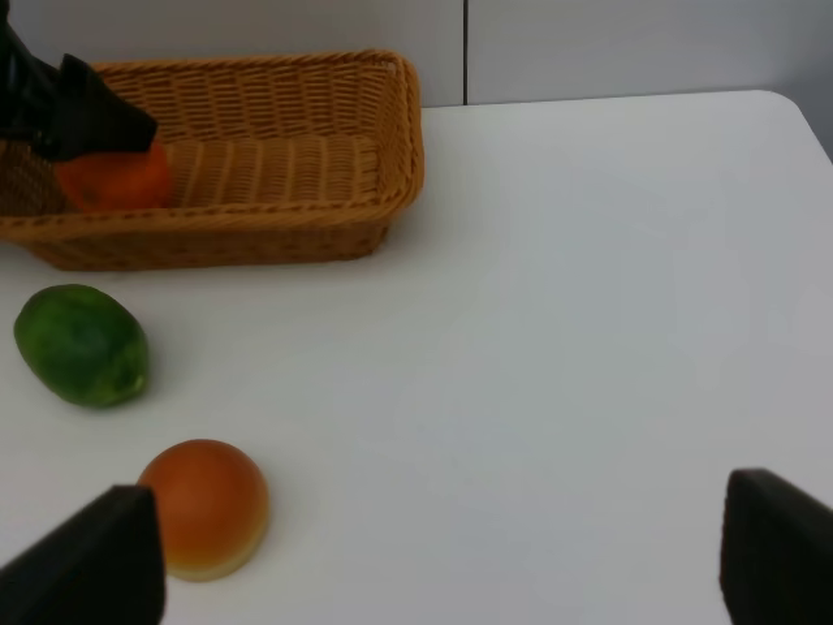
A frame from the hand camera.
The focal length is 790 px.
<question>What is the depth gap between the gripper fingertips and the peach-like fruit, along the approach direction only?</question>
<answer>21.4 cm</answer>
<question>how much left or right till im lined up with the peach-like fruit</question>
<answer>9.7 cm left</answer>
